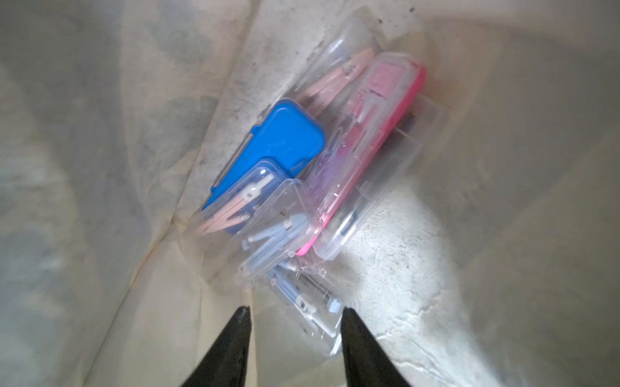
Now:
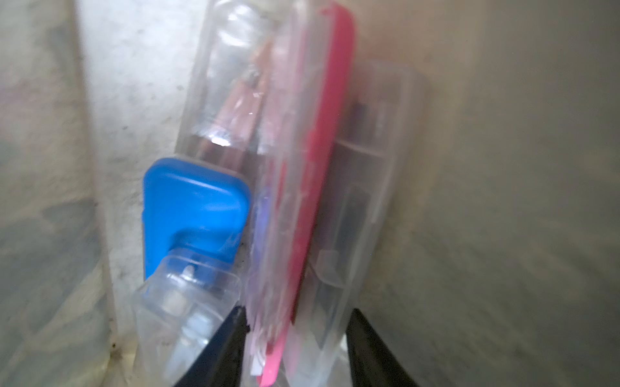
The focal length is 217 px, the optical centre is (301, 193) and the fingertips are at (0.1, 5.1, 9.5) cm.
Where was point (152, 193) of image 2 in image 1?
[273, 118]
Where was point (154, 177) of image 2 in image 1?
[279, 109]
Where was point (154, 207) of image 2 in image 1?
[269, 127]
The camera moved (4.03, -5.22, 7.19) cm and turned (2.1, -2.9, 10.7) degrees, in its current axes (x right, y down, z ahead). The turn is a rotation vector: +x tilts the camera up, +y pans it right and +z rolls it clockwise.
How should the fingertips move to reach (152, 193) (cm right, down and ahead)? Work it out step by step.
In image 1: (273, 118)
Lens distortion: small
With the camera's turn undone = (273, 118) rotated by (-2.1, 2.9, -10.7) degrees = (272, 133)
Parallax in x = 272 - 152 = 120 px
Pixels from centre = 272 - 301 = -29 px
Depth = (focal length * move right - pixels from centre * move ahead) / parallax = (217 * 4.03 - (-29) * 7.19) / 120 = (874.51 - (-208.51)) / 120 = 1083.02 / 120 = 9.0 cm
Right of the camera = (x - centre x) * depth / focal length = (152 - 301) * 9.0 / 217 = -6.2 cm
Down from the camera = (y - centre y) * depth / focal length = (193 - 193) * 9.0 / 217 = 0.0 cm
From the fingertips = (right, down, depth) - fingertips = (-6.2, 0.0, 9.0) - (0.1, 5.1, 9.5) = (-6.3, -5.1, -0.5) cm
If I closed now, would that point be between the fingertips? no
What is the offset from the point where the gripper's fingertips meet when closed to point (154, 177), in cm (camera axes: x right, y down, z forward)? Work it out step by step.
In image 1: (279, 109)
Lens distortion: small
With the camera's turn undone = (279, 109) rotated by (-2.1, 2.9, -10.7) degrees = (276, 123)
Parallax in x = 276 - 154 = 122 px
Pixels from centre = 276 - 301 = -25 px
Depth = (focal length * move right - pixels from centre * move ahead) / parallax = (217 * 4.03 - (-25) * 7.19) / 122 = (874.51 - (-179.75)) / 122 = 1054.26 / 122 = 8.6 cm
Right of the camera = (x - centre x) * depth / focal length = (154 - 301) * 8.6 / 217 = -5.8 cm
Down from the camera = (y - centre y) * depth / focal length = (177 - 193) * 8.6 / 217 = -0.6 cm
From the fingertips = (right, down, depth) - fingertips = (-5.8, -0.6, 8.6) - (0.1, 5.1, 9.5) = (-5.9, -5.7, -0.9) cm
If I closed now, would that point be between the fingertips? no
